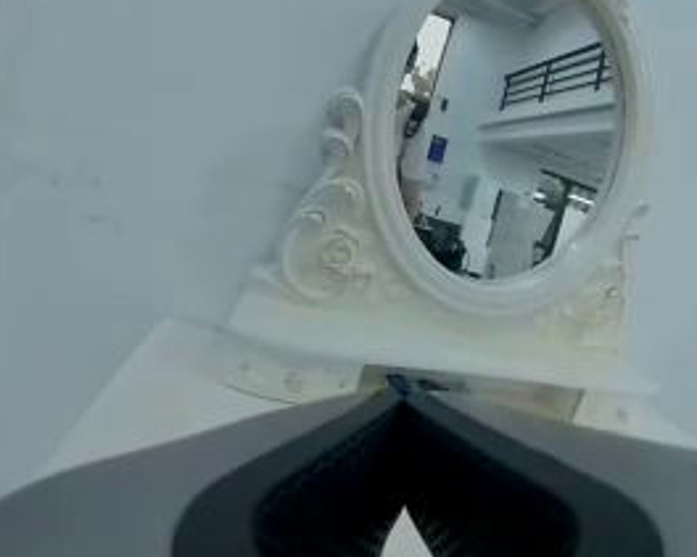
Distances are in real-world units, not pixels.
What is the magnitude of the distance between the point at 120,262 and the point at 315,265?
0.322 meters

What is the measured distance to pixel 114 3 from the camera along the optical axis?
0.502 meters

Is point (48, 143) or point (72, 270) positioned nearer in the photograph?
point (48, 143)

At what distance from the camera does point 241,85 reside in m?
0.558

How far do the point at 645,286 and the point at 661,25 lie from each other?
22.60 inches

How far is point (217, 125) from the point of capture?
0.573 meters

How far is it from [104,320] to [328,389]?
40.6 centimetres

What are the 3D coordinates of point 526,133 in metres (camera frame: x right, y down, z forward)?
(0.314, -0.252, 0.626)

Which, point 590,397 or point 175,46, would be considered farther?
point 590,397

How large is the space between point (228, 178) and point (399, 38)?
1.113ft

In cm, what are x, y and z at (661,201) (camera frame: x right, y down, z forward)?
(65.7, -13.9, 67.8)

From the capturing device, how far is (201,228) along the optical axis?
61.7 centimetres

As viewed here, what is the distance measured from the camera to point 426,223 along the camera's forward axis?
635 mm

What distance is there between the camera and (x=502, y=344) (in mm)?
668

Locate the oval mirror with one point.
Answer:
[510,135]

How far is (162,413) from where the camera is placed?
44.5 cm

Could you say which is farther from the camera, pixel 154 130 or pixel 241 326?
pixel 154 130

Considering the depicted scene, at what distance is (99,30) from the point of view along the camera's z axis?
51.2 centimetres
